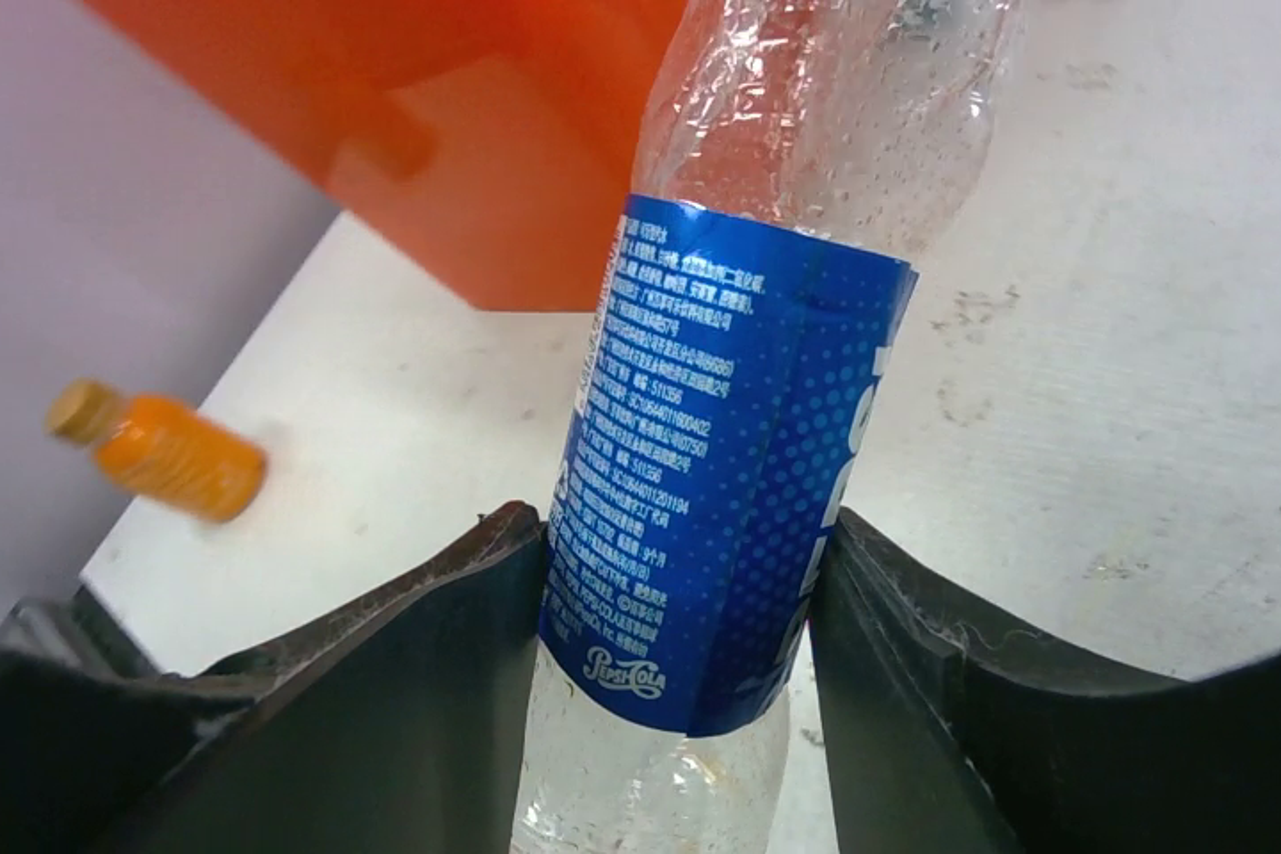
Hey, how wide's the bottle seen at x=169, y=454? I'd estimate 6.3cm.
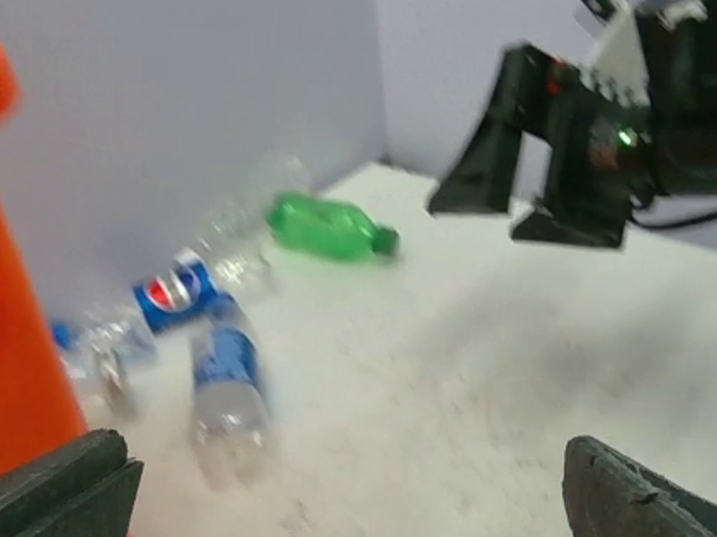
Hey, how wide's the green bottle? I'd estimate 6.2cm.
